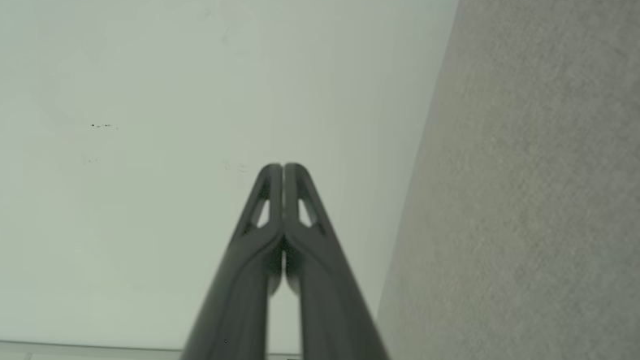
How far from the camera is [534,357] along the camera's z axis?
23.2cm

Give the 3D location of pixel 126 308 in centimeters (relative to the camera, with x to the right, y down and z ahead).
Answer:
(-46.4, 30.8, 92.5)

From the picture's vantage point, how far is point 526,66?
232 millimetres

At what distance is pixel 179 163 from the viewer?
0.73 meters

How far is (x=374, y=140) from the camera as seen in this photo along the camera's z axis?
2.364ft

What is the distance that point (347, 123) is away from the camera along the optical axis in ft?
2.27

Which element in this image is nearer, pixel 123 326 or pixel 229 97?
pixel 229 97

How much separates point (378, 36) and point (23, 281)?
2.969ft

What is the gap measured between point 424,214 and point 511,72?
0.622 ft

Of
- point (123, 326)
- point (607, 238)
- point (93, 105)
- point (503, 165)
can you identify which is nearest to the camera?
point (607, 238)

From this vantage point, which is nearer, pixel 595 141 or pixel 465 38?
pixel 595 141

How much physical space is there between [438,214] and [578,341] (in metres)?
0.17

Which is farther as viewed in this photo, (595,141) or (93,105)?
(93,105)

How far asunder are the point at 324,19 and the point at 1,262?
85.3cm

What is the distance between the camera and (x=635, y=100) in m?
0.17

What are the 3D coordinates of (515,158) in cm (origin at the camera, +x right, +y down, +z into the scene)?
(11.5, -1.3, 24.5)

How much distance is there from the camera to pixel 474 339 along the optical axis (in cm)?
30.1

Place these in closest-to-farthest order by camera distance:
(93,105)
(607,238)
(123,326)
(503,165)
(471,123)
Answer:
(607,238) < (503,165) < (471,123) < (93,105) < (123,326)

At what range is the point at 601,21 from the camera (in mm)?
179

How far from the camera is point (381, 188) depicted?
31.12 inches

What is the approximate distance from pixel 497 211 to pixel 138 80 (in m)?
0.57

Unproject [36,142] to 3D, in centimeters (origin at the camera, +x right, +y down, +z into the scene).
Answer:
(-52.6, -6.8, 67.9)

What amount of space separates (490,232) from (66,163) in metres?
0.74
